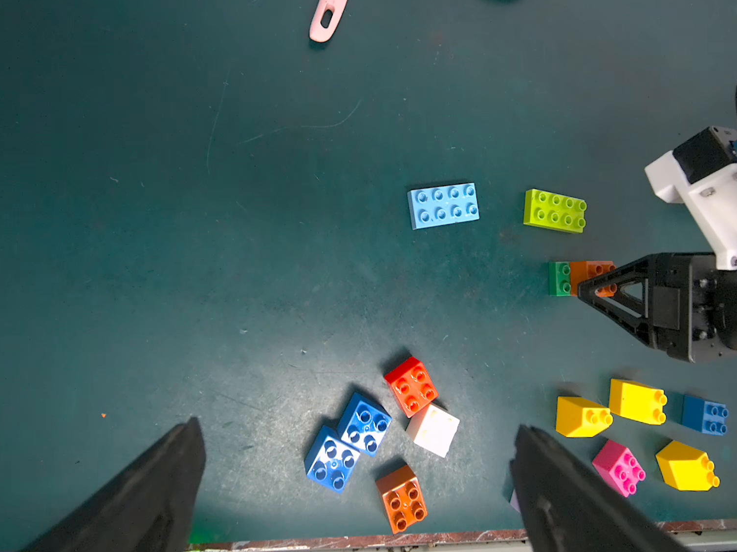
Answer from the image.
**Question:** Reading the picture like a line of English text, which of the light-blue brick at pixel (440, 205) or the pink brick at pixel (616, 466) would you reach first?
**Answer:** the light-blue brick

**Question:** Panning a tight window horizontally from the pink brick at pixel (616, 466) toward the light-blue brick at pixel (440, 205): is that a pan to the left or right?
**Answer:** left

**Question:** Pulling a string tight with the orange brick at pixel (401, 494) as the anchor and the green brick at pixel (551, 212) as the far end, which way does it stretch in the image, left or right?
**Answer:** right

